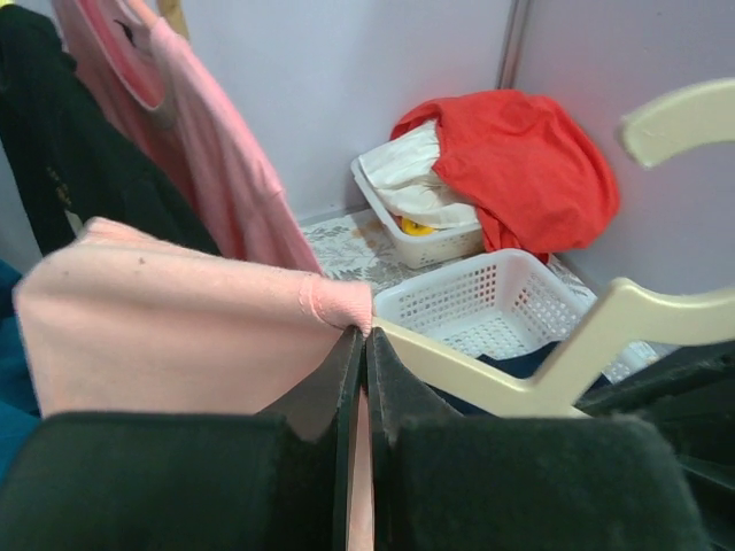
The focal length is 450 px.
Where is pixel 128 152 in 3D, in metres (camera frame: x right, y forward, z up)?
(-0.149, 0.271, 0.080)

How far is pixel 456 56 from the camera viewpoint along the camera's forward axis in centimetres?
80.6

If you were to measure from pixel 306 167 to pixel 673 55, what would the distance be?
0.59 metres

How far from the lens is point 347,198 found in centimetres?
91.5

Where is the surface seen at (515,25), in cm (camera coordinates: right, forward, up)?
(26.1, 79.6, 46.2)

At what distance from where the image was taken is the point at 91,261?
6.06 inches

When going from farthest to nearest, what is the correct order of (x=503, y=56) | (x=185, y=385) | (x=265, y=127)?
(x=503, y=56) → (x=265, y=127) → (x=185, y=385)

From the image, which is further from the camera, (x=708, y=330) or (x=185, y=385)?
(x=185, y=385)

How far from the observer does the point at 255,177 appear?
30.9cm

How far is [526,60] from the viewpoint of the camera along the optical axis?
0.82 metres

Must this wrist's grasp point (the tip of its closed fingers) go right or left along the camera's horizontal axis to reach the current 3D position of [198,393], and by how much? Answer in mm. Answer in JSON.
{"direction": "left", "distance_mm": 60}

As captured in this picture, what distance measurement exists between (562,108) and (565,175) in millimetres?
147

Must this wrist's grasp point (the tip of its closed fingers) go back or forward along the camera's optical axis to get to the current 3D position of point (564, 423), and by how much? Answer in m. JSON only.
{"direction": "back", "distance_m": 0.115}

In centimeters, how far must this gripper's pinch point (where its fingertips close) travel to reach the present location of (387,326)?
2.1

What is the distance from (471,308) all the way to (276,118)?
0.45 metres

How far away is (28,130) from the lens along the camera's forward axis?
36.1cm

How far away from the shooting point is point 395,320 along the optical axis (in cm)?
63.4

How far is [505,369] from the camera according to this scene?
0.62m

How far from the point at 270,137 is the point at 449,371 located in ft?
2.27

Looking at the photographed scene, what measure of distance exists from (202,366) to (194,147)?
0.24m

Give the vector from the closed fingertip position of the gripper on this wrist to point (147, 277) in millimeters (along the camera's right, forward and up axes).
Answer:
(-72, 1, 20)

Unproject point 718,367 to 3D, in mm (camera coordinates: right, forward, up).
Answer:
(117, 148, -29)

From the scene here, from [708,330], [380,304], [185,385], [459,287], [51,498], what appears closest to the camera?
[51,498]

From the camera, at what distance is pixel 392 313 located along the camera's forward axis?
62.3cm

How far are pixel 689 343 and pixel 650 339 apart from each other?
0.01 m

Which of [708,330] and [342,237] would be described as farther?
[342,237]

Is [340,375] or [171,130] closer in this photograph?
[340,375]
